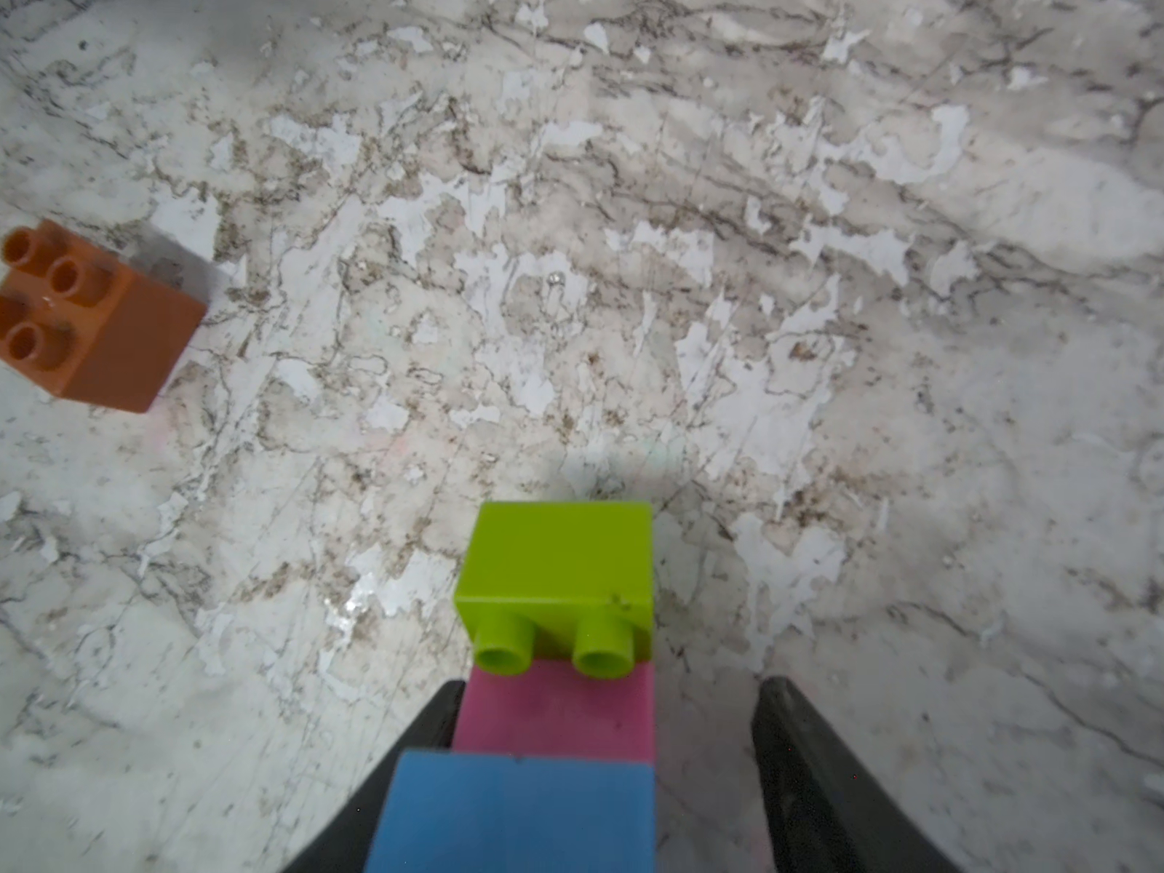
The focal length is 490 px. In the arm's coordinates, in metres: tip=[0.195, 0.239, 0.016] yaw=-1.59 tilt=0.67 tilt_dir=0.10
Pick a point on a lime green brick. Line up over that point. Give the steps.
Lime green brick: at (553, 595)
Where the gripper would land: (610, 695)
Offset right in the picture: about -0.006 m
Offset up in the picture: about 0.023 m
Picture right, in the arm's axes = (cos(yaw), sin(yaw)) = (cos(-1.59), sin(-1.59)) = (-0.019, -1.000)
Picture up, in the arm's axes = (-sin(yaw), cos(yaw)) = (1.000, -0.019)
Move = offset right * picture right + offset up * picture up = -0.006 * (-0.019, -1.000) + 0.023 * (1.000, -0.019) = (0.023, 0.006) m
New position = tip + move = (0.195, 0.239) + (0.023, 0.006) = (0.218, 0.245) m
Length of the move = sqrt(0.023^2 + 0.006^2) = 0.024 m
Lined up before moving (within 0.02 m)? 0.024 >= 0.02, so no
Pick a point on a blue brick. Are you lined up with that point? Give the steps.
Blue brick: at (480, 813)
Where the gripper would land: (610, 695)
Offset right in the picture: about -0.011 m
Offset up in the picture: about 0.002 m
Picture right, in the arm's axes = (cos(yaw), sin(yaw)) = (cos(-1.59), sin(-1.59)) = (-0.019, -1.000)
Picture up, in the arm's axes = (-sin(yaw), cos(yaw)) = (1.000, -0.019)
Move = offset right * picture right + offset up * picture up = -0.011 * (-0.019, -1.000) + 0.002 * (1.000, -0.019) = (0.002, 0.011) m
New position = tip + move = (0.195, 0.239) + (0.002, 0.011) = (0.197, 0.250) m
Length of the move = sqrt(0.002^2 + 0.011^2) = 0.011 m
Lined up (within 0.02 m)? 0.011 < 0.02, so yes
